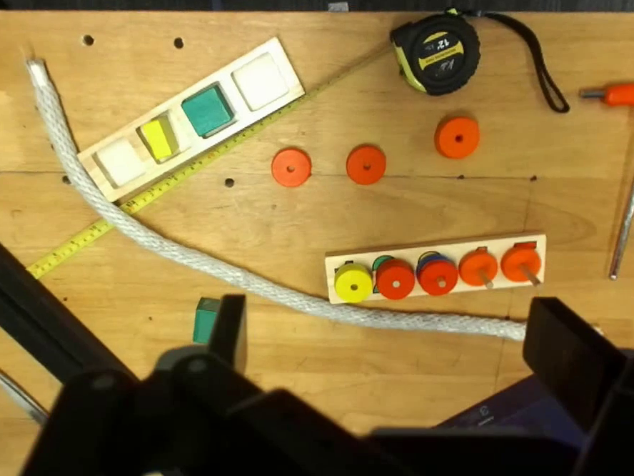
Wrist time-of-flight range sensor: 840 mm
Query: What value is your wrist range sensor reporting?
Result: 840 mm
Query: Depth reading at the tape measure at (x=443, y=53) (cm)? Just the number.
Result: 42.9
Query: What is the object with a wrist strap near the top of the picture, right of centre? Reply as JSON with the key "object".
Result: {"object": "tape measure"}
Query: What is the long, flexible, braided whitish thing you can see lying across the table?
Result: A piece of rope
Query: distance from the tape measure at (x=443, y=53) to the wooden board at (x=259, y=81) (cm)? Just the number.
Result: 15.6
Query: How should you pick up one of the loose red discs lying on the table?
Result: Grip it gently by opposite sides of its rim and lift it straight up.
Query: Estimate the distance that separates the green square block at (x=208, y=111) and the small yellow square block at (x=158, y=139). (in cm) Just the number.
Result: 5.2
